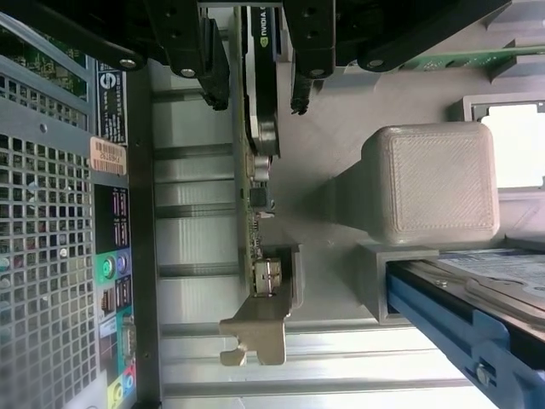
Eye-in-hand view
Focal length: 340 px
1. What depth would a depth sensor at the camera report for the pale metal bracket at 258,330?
Its depth is about 9.6 cm.
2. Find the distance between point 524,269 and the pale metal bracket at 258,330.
Around 12.4 cm, point to point.
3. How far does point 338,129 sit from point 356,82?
About 3.1 cm, straight-line.
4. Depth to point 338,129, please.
21.9 cm from the camera.
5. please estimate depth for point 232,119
Point 232,119 sits about 22.6 cm away.
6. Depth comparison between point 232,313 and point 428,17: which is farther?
Probably point 232,313.
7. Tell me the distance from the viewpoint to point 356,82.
Close to 20.9 cm.
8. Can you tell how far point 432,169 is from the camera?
Close to 7.6 cm.
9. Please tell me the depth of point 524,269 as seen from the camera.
14.5 cm, roughly.
